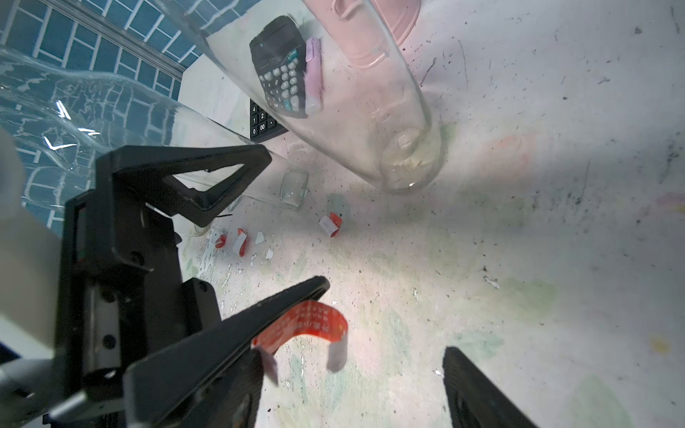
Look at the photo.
| depth reading for the curled red label at (308, 324) | 11 centimeters. |
| depth of the spot at (100, 305) | 10 centimeters. |
| depth order the spot at (441, 52) vs the spot at (572, 163) - farther | The spot at (441, 52). |
| est. distance the spot at (121, 291) to the curled red label at (308, 324) | 9 centimeters. |
| viewer distance to the spot at (600, 187) | 15 centimeters. |
